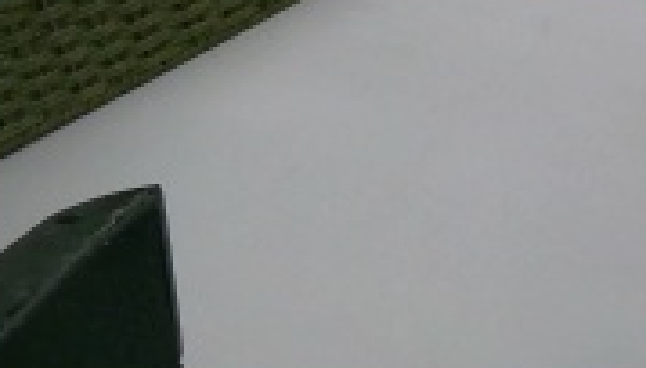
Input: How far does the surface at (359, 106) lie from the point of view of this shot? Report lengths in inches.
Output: 15.7 inches
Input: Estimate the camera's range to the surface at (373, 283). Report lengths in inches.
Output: 11.2 inches
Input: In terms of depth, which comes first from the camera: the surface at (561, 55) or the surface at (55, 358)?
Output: The surface at (55, 358)
